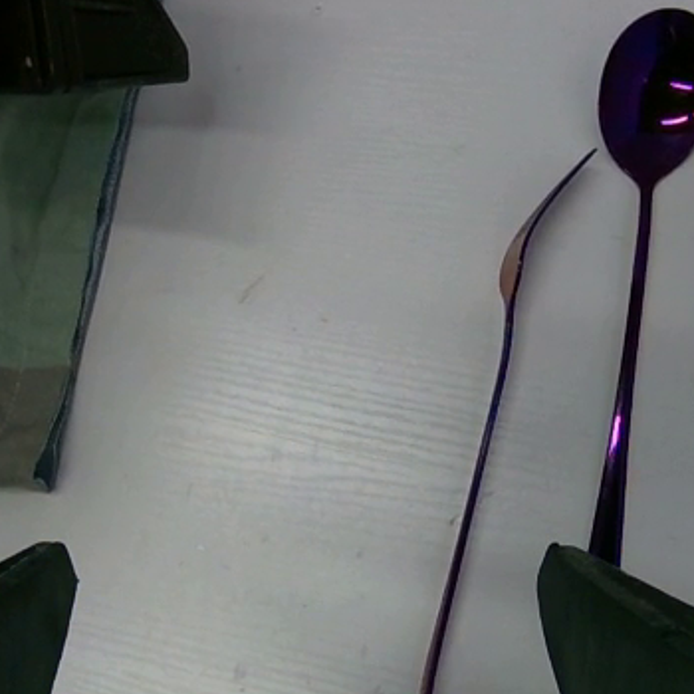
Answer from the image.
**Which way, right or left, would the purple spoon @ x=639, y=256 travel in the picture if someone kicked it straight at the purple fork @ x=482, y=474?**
left

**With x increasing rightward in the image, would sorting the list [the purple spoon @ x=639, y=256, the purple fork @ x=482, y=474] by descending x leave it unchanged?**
yes

